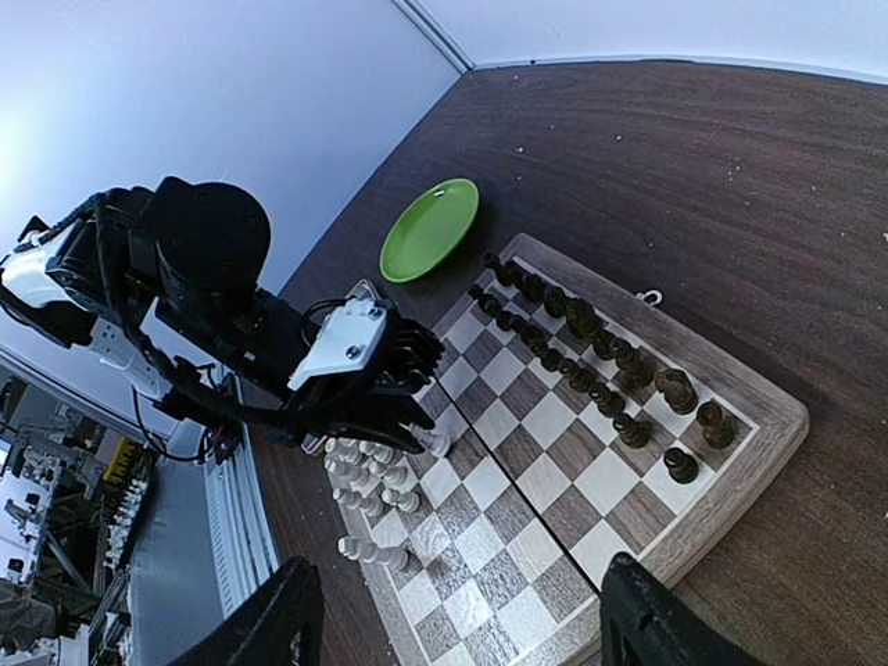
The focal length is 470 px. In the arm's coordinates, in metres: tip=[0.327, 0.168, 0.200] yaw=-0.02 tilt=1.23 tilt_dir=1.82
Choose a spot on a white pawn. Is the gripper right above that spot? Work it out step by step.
White pawn: pixel (405, 500)
Going straight down, the gripper lands at: (668, 613)
Offset right in the picture ≈ -0.162 m
Offset up in the picture ≈ 0.105 m
Picture right, in the arm's axes = (cos(yaw), sin(yaw)) = (cos(-0.02), sin(-0.02)) = (1.000, -0.020)
Picture up, in the arm's axes = (-sin(yaw), cos(yaw)) = (0.020, 1.000)
Move = offset right * picture right + offset up * picture up = -0.162 * (1.000, -0.020) + 0.105 * (0.020, 1.000) = (-0.160, 0.108) m
New position = tip + move = (0.327, 0.168) + (-0.160, 0.108) = (0.167, 0.276) m
Distance to move = sqrt((-0.160)^2 + 0.108^2) = 0.193 m
Lined up (within 0.02 m)? 0.193 >= 0.02, so no
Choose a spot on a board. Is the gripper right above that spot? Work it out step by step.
Board: pixel (537, 493)
Going straight down, the gripper lands at: (668, 613)
Offset right in the picture ≈ -0.060 m
Offset up in the picture ≈ 0.086 m
Picture right, in the arm's axes = (cos(yaw), sin(yaw)) = (cos(-0.02), sin(-0.02)) = (1.000, -0.020)
Picture up, in the arm's axes = (-sin(yaw), cos(yaw)) = (0.020, 1.000)
Move = offset right * picture right + offset up * picture up = -0.060 * (1.000, -0.020) + 0.086 * (0.020, 1.000) = (-0.058, 0.087) m
New position = tip + move = (0.327, 0.168) + (-0.058, 0.087) = (0.269, 0.255) m
Distance to move = sqrt((-0.058)^2 + 0.087^2) = 0.105 m
Lined up (within 0.02 m)? 0.105 >= 0.02, so no
